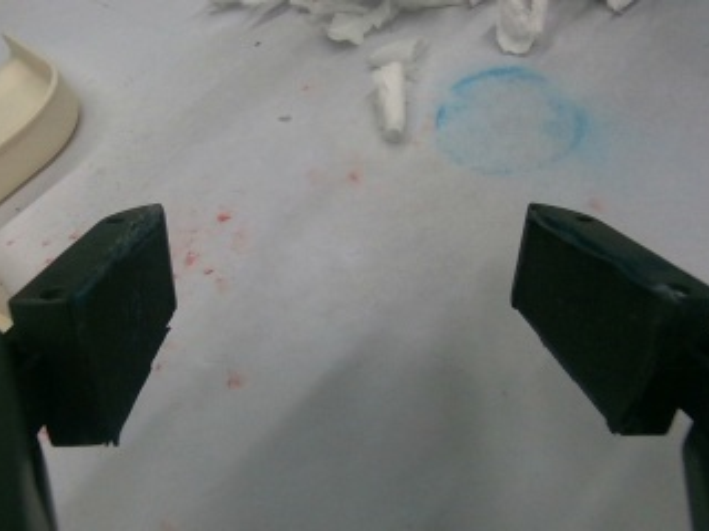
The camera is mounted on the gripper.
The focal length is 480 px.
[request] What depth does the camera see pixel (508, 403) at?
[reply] 11.4 centimetres
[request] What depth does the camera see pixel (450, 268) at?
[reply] 13.5 centimetres
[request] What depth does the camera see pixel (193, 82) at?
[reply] 20.5 centimetres
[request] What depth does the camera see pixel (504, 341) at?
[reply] 12.1 centimetres
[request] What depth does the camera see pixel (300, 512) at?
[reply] 10.9 centimetres
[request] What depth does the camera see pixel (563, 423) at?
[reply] 11.0 centimetres
